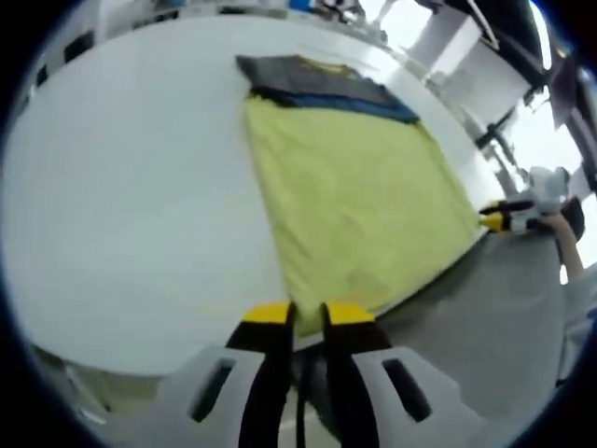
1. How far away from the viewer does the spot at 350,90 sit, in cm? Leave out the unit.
29.2
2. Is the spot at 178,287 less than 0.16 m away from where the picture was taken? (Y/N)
Y
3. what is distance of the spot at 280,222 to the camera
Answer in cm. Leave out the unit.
14.6
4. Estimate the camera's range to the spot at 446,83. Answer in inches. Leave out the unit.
95.7
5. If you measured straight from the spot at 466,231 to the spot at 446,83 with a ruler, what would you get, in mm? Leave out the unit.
4242
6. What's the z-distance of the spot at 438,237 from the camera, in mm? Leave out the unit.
201
